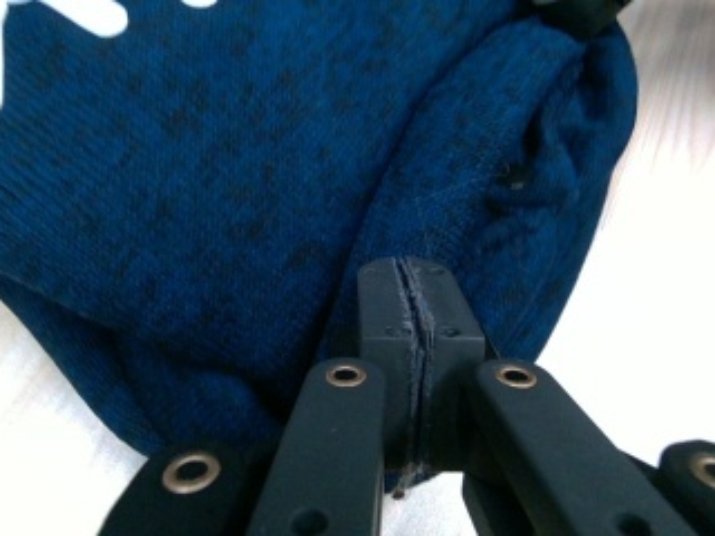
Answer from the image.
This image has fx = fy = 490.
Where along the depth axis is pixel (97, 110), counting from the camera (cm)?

10.3 centimeters

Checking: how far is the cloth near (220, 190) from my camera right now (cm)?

11.5 centimeters

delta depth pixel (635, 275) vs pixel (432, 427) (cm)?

8.2 centimeters

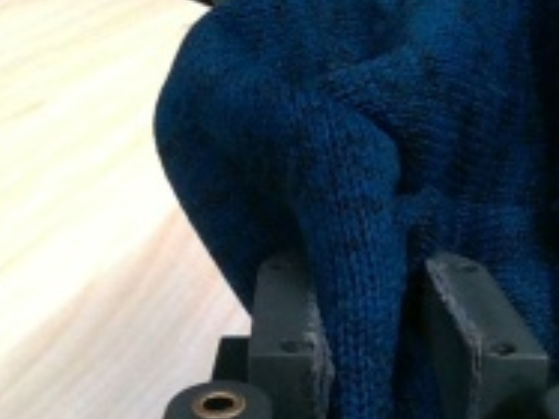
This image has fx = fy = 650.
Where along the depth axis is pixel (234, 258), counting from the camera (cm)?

12.6 centimeters

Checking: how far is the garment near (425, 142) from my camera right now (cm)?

10.5 centimeters

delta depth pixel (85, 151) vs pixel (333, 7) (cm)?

25.1 centimeters

